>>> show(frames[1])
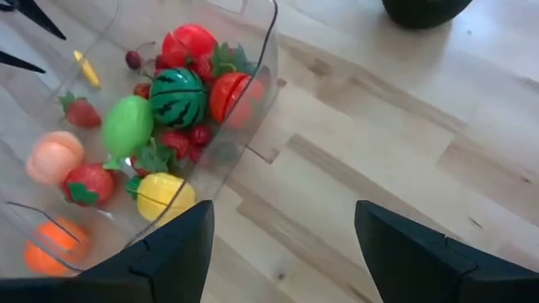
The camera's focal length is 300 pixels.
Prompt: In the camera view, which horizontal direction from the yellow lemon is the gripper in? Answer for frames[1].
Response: right

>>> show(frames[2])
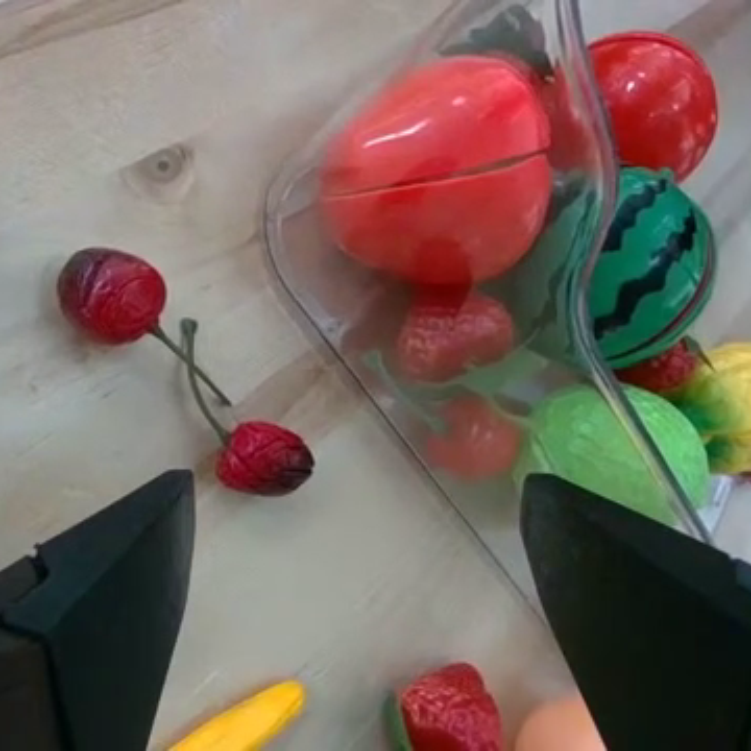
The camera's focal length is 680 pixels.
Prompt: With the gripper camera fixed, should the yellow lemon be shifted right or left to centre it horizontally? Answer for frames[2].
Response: left

